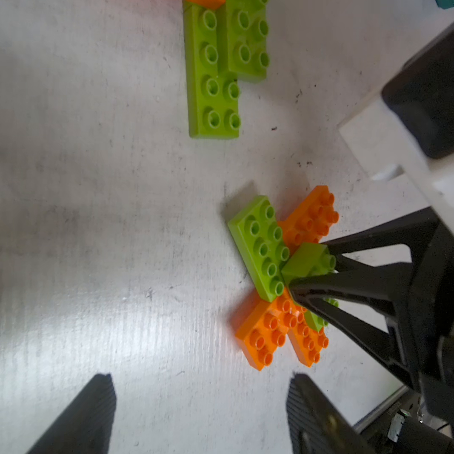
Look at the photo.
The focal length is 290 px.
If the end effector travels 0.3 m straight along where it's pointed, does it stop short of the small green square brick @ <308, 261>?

No.

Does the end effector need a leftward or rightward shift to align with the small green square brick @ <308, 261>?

right

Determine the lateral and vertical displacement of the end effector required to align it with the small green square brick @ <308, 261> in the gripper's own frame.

Right by 0.074 m; down by 0.021 m.

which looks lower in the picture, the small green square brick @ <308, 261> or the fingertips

The fingertips.

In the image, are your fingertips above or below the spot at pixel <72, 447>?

Above.

